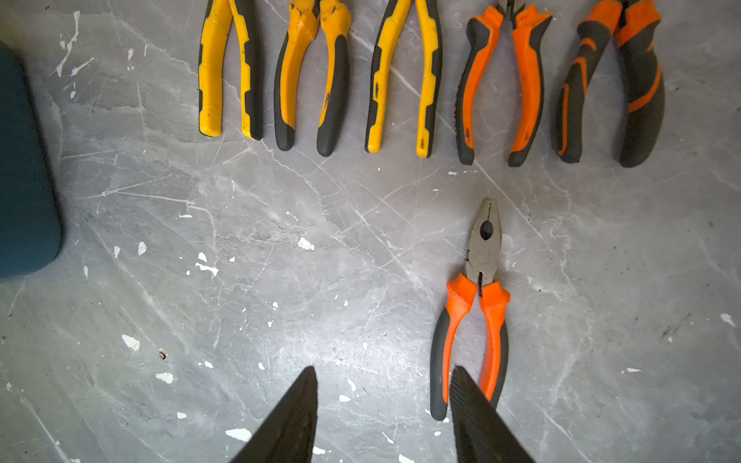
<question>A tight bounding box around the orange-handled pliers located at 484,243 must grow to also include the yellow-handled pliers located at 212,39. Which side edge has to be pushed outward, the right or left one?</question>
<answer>Left.</answer>
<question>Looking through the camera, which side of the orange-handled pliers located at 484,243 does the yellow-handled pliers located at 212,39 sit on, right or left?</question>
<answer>Left.</answer>
